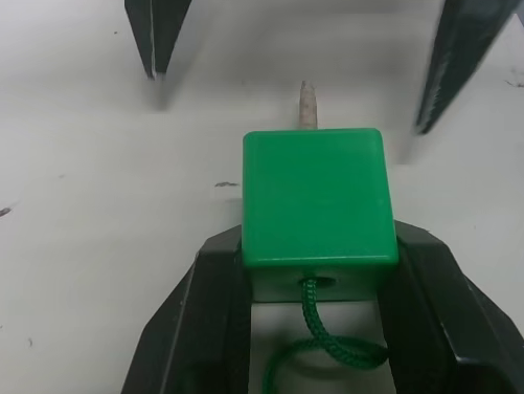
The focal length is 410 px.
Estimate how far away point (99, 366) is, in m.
0.087
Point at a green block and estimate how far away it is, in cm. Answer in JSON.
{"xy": [318, 216], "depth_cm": 7.6}
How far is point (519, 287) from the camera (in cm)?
9.5
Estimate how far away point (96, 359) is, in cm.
8.8
